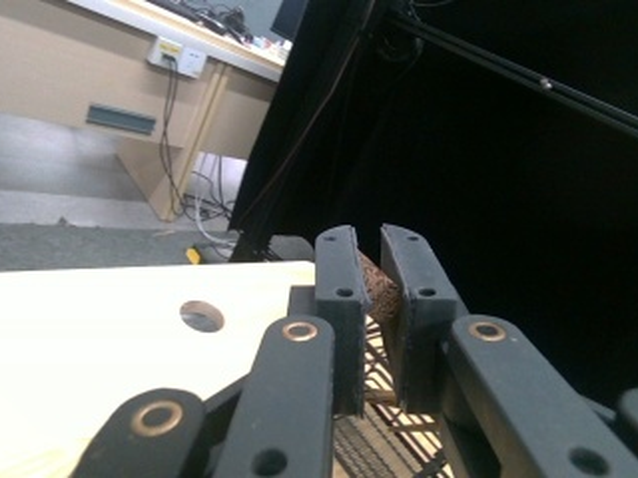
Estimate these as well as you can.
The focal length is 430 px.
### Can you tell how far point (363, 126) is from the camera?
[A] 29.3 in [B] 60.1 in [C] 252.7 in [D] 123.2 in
[B] 60.1 in

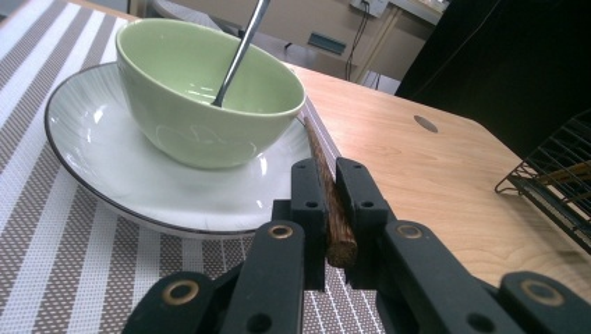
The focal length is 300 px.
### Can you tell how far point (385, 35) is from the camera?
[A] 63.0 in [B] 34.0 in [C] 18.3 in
[A] 63.0 in

